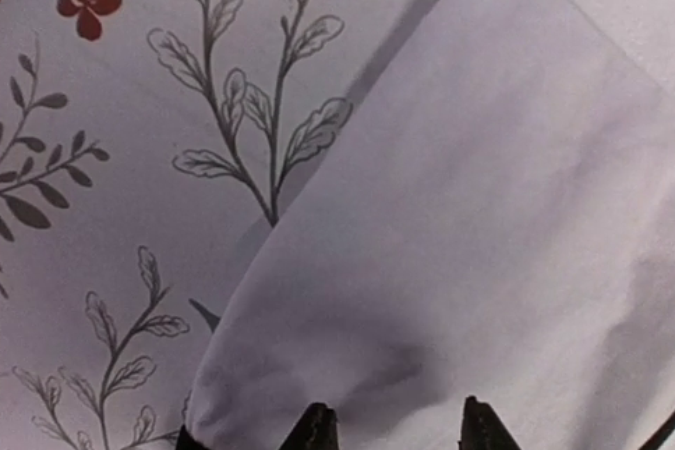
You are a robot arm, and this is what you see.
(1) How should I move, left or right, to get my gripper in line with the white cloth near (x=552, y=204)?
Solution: right
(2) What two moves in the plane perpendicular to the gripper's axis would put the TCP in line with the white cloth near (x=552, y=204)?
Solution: right by 3.5 cm and up by 3.7 cm
